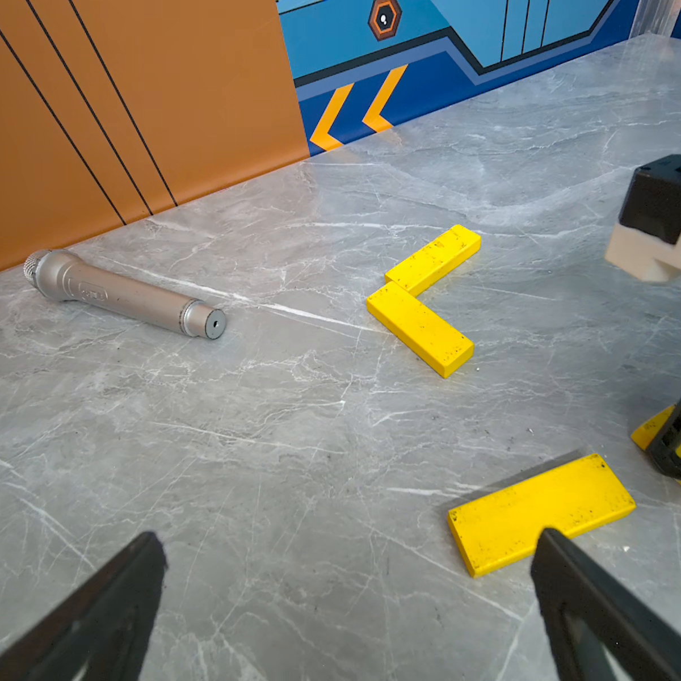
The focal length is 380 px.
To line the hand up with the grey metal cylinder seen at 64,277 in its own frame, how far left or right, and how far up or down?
left: 10.8 in / down: 1.3 in
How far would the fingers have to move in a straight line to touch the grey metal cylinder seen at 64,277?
15.7 in
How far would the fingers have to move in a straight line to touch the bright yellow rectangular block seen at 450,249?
11.2 in
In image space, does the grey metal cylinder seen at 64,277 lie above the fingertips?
yes
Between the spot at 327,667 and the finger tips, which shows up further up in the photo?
the finger tips
